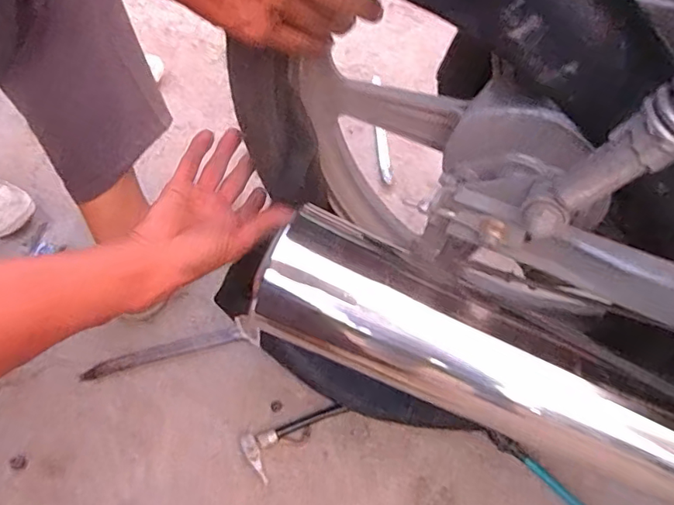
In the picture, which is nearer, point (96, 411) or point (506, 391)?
point (506, 391)

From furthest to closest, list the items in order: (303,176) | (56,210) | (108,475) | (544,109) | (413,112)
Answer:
(56,210)
(108,475)
(303,176)
(413,112)
(544,109)

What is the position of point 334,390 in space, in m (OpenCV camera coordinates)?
(-0.003, 0.161, 0.602)

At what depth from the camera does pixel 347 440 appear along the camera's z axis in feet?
1.970

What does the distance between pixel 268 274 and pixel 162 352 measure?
0.406 metres

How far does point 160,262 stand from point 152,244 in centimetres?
2.0

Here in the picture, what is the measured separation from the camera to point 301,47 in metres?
0.410

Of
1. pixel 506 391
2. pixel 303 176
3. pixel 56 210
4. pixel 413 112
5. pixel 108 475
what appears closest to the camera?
pixel 506 391

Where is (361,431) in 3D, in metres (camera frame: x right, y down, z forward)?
(0.029, 0.209, 0.606)

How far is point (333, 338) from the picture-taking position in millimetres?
325

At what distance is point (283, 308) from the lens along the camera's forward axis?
1.075 feet

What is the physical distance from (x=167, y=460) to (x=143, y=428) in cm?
5.1

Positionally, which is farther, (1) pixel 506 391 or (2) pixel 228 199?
(2) pixel 228 199

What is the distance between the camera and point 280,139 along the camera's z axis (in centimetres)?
49.9

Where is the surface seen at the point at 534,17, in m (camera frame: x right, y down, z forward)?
(0.114, -0.136, 0.300)

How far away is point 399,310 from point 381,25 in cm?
27.2

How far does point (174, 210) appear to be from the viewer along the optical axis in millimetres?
476

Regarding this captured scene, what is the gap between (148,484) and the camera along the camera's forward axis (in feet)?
1.878

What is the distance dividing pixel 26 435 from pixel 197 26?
2.969 ft

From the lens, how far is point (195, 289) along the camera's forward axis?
727 millimetres

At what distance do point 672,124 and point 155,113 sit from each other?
55.5 centimetres

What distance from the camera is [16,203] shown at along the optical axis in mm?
782

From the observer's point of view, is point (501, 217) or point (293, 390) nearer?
point (501, 217)
